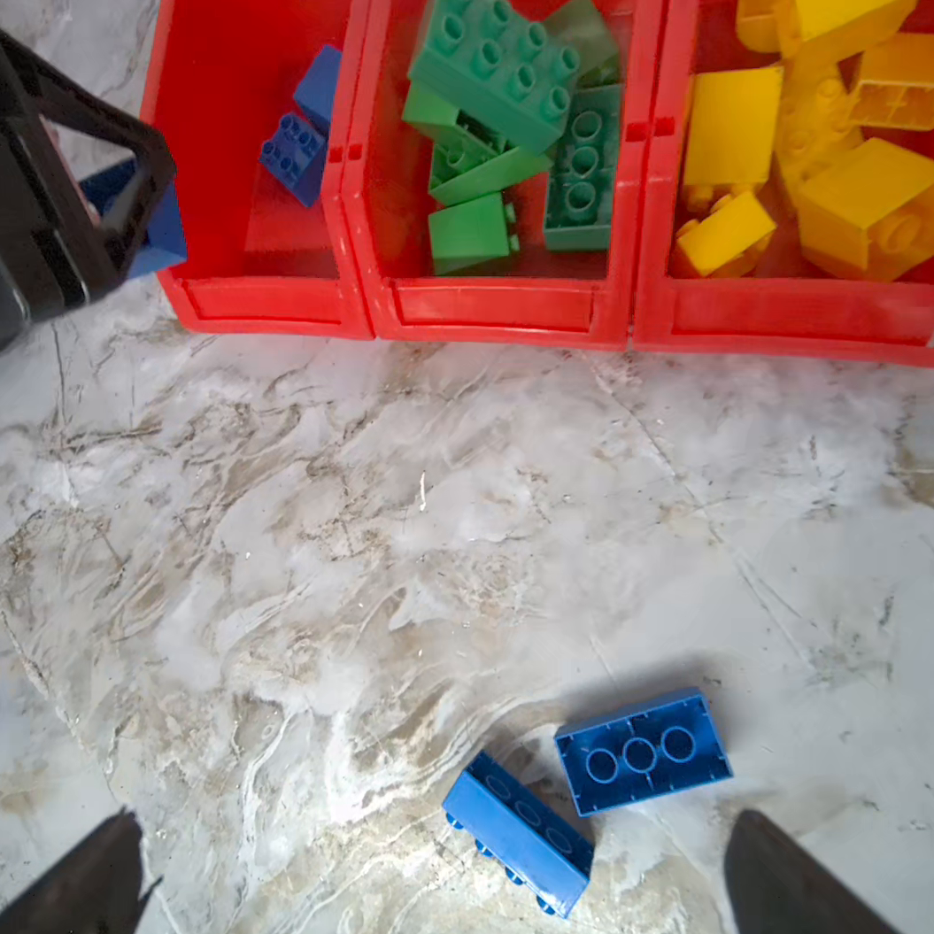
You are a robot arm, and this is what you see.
Question: A gripper heading camera-right to come level with the blue lego at x=645, y=752 halts here. Which error is this, overshot or stopped short?
Answer: Stopped short.

Question: If we cropped this photo down to only its right half, would the blue lego at x=645, y=752 still be in it?
Answer: Yes.

Question: From the camera's perspective, if the gripper moves sideways to knock the green brick at x=586, y=155 aside, is the gripper side closest to the green brick at x=586, y=155 its left or right?
Answer: Right.

